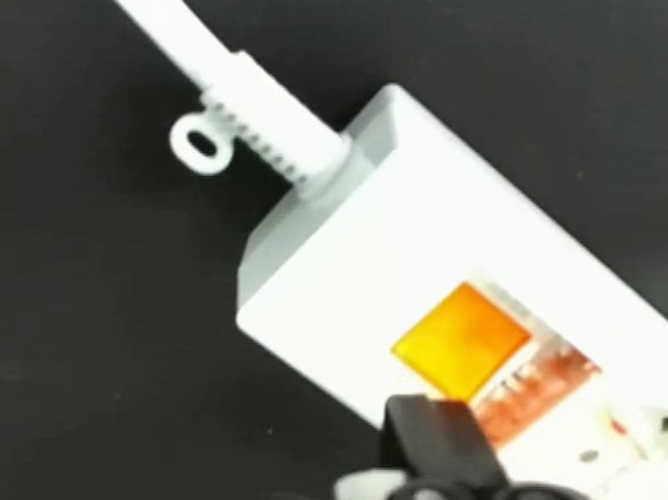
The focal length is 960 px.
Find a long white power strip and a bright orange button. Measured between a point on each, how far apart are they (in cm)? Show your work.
Long white power strip: pixel (419, 288), depth ≈ 18.5 cm
Bright orange button: pixel (466, 337), depth ≈ 19.1 cm
Offset across the image ≈ 1.4 cm
Depth offset = 19.1 - 18.5 = 0.6 cm
Distance = √(offset across the image² + depth offset²) = √(1.4² + 0.6²) = 1.5 cm
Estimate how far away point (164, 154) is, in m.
0.212
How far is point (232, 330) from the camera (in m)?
0.235
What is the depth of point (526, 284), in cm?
18.5
